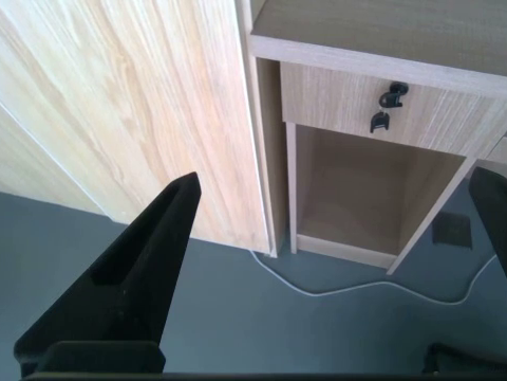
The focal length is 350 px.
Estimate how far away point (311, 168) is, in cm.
85.6
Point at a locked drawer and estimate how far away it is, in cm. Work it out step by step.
Pixel: (445, 121)
Endpoints: (283, 92), (504, 131)
Apparent size = sqrt((504 - 283)**2 + (131 - 92)**2) = 224 px
Real size ~ 27.5 cm
Distance = focal length * real size / apparent size = 350 * 27.5 / 224 = 43.0 cm
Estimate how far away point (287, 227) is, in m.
0.976
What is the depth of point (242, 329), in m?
0.871
